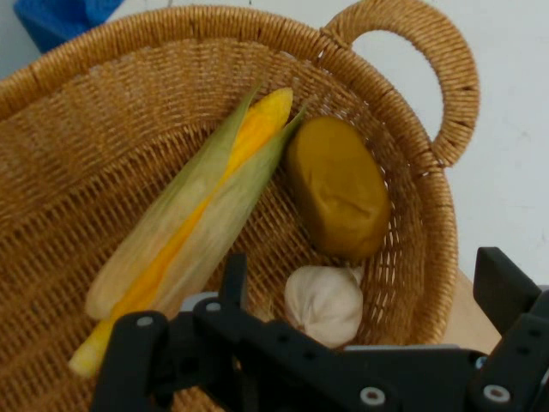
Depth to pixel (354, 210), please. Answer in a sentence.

Pixel (354, 210) is at a depth of 30.0 cm.

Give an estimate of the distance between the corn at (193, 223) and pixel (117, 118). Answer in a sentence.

Going straight from the corn at (193, 223) to pixel (117, 118) covers 10.8 cm.

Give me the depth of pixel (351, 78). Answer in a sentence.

From the look of it, pixel (351, 78) is 32.0 cm from the camera.

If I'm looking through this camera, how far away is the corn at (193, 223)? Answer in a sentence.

From the look of it, the corn at (193, 223) is 29.1 cm from the camera.

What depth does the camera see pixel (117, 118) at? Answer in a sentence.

The estimated depth of pixel (117, 118) from the camera is 35.0 cm.

